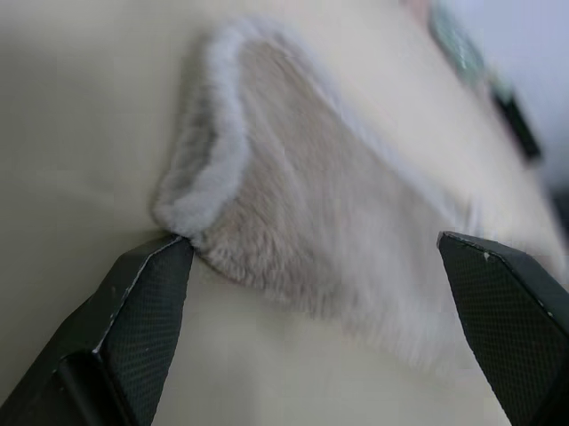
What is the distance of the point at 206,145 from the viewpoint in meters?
0.100

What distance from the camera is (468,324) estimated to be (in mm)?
84

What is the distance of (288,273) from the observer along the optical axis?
0.106 metres

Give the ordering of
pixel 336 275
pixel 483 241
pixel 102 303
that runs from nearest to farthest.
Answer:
pixel 102 303 → pixel 483 241 → pixel 336 275

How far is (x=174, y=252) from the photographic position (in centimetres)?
8.5

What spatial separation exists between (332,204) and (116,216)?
2.98 inches

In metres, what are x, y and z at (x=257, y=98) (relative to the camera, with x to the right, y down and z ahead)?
(-0.009, -0.039, 0.117)

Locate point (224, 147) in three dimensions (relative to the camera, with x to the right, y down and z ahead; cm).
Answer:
(-1.7, -1.9, 10.1)

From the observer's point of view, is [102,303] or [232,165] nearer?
[102,303]

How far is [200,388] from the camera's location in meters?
0.084

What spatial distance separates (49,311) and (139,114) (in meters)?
0.054

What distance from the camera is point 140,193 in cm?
8.8

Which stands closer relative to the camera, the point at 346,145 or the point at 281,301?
the point at 281,301

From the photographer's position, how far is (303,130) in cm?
13.3

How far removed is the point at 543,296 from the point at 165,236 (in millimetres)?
81

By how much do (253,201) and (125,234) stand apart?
0.035 m

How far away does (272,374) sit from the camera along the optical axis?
10.0 centimetres

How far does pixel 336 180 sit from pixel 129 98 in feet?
0.261

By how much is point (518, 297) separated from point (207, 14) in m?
0.127

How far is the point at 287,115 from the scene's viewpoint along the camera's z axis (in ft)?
0.418

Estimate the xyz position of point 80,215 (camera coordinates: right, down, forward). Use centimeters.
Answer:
(-4.5, 0.0, 7.8)

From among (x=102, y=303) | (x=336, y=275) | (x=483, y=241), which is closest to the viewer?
(x=102, y=303)
